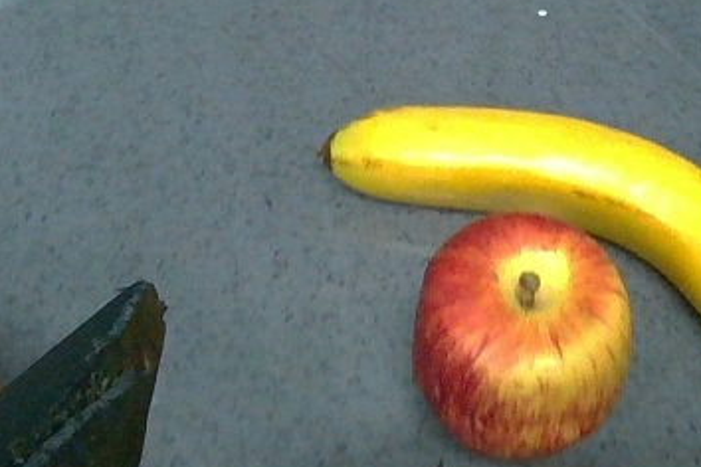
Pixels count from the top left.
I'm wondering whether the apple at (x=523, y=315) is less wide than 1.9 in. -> no
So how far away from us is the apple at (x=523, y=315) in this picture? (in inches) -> 8.9
